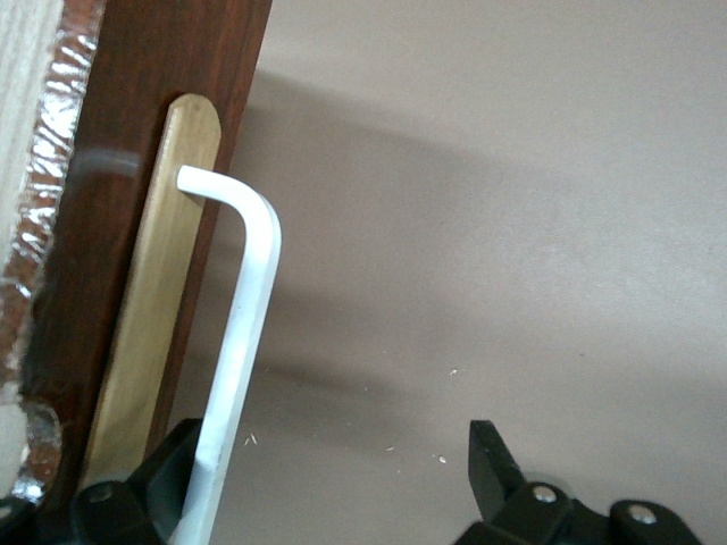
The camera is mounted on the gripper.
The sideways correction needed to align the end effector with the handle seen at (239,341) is 2.5 centimeters to the left.
